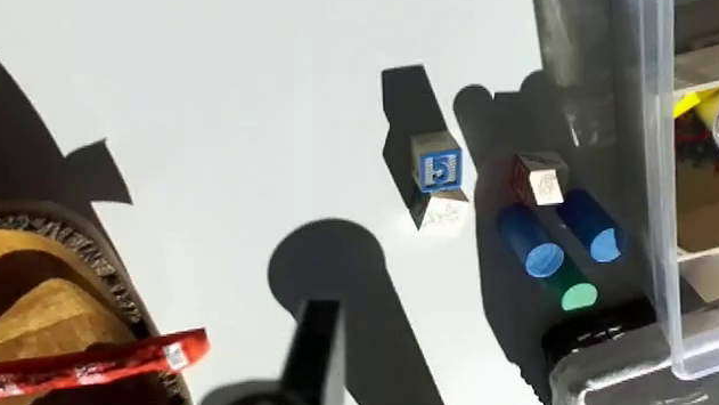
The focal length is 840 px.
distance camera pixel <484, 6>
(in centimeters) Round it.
That's 55 cm.
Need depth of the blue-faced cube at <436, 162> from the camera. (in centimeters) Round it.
About 56 cm from the camera.
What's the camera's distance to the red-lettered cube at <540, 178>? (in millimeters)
Maybe 584 mm.
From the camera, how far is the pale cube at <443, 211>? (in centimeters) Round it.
Roughly 58 cm from the viewpoint.
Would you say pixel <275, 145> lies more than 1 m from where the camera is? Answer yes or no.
No.
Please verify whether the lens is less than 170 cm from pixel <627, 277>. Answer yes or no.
Yes.
